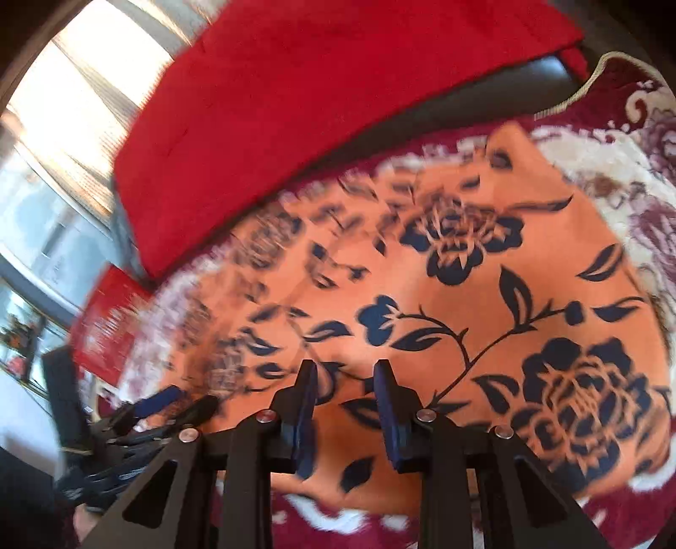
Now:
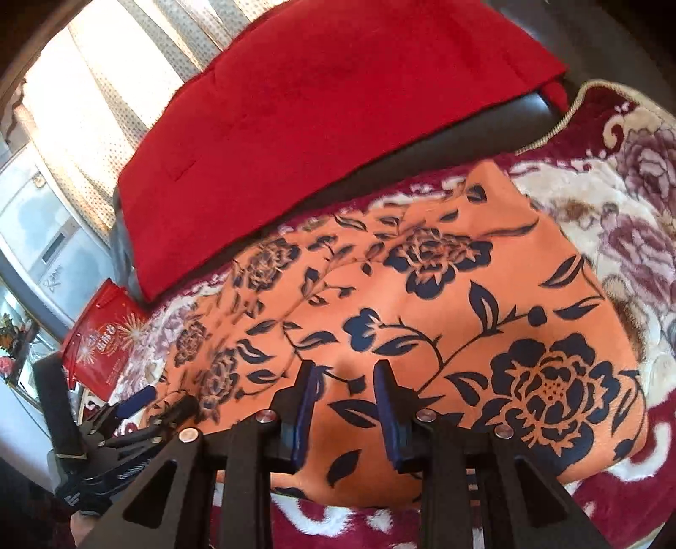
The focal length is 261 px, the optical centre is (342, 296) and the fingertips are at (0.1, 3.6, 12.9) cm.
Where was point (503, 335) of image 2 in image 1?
[536, 333]
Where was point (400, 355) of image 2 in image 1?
[419, 351]
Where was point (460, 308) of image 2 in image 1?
[489, 297]
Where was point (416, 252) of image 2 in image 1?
[437, 228]
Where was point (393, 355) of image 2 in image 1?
[413, 351]
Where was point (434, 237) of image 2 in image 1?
[456, 210]
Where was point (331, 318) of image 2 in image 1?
[343, 306]
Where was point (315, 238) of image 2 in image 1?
[320, 208]
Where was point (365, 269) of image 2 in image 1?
[379, 247]
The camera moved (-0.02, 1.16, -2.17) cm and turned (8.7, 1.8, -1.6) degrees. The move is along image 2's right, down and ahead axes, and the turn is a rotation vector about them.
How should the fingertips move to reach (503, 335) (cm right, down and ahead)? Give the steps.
Match in image 1: (536, 333)
Lens distortion: noticeable, but triangulation still works here
Without the rotation = (536, 333) rotated by (-8.7, -1.8, 1.6) degrees = (528, 379)
Parallax in y = 379 − 335 = 44 px
Pixels from centre = 379 − 296 = 83 px
Depth = (focal length × move down − pixels from centre × move ahead) / parallax = (261 × 1.16 − 83 × (-2.17)) / 44 = (302.76 − (-180.11)) / 44 = 482.87 / 44 = 11.0 cm
Right of the camera ≈ 7.9 cm
Down from the camera ≈ 1.9 cm
From the fingertips = (right, down, depth) − fingertips = (7.9, 1.9, 11.0) − (0.1, 3.6, 12.9) = (7.8, -1.7, -1.9) cm
Between the fingers? no
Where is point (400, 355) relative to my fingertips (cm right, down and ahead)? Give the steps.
Match in image 1: (419, 351)
Lens distortion: small
Without the rotation = (419, 351) rotated by (-8.7, -1.8, 1.6) degrees = (411, 396)
Parallax in y = 396 − 355 = 41 px
Pixels from centre = 396 − 296 = 100 px
Depth = (focal length × move down − pixels from centre × move ahead) / parallax = (261 × 1.16 − 100 × (-2.17)) / 41 = (302.76 − (-217)) / 41 = 519.76 / 41 = 12.7 cm
Right of the camera ≈ 2.9 cm
Down from the camera ≈ 3.0 cm
From the fingertips = (right, down, depth) − fingertips = (2.9, 3.0, 12.7) − (0.1, 3.6, 12.9) = (2.8, -0.6, -0.2) cm
Between the fingers? maybe
